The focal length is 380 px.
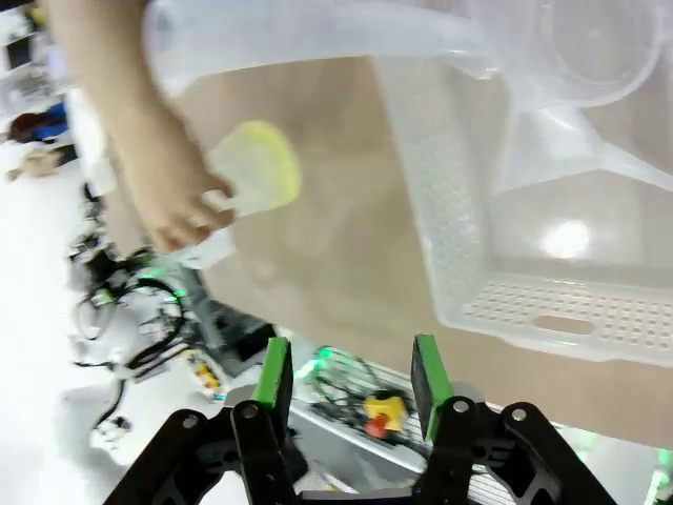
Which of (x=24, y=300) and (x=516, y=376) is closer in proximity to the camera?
(x=516, y=376)

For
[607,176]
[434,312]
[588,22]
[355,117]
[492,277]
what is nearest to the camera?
[588,22]

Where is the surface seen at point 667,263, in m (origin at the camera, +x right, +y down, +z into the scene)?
(0.255, 0.005, 0.216)

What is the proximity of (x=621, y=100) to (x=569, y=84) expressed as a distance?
0.043 metres

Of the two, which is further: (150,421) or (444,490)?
(150,421)

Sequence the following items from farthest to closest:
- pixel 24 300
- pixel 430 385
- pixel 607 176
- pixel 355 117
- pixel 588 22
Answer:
pixel 24 300, pixel 355 117, pixel 607 176, pixel 588 22, pixel 430 385

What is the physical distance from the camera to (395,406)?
2.511 feet

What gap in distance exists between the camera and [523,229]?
30.8cm

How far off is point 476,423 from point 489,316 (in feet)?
0.738

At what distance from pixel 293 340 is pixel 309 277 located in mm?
450

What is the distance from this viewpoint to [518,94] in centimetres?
25.8

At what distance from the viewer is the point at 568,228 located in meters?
0.275

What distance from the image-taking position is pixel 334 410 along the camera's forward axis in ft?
3.278

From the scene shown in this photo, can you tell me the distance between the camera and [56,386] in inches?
121.22

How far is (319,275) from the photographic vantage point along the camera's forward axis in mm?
571

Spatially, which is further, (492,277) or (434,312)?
(434,312)

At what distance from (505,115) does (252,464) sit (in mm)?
300

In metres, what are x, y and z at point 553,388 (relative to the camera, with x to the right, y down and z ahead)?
(0.226, 0.138, 0.340)

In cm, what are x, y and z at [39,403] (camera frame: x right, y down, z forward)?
(-317.5, 154.8, 290.9)

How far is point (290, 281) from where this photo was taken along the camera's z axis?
645mm

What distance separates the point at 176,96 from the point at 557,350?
762 mm

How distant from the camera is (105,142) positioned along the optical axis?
1.385 meters
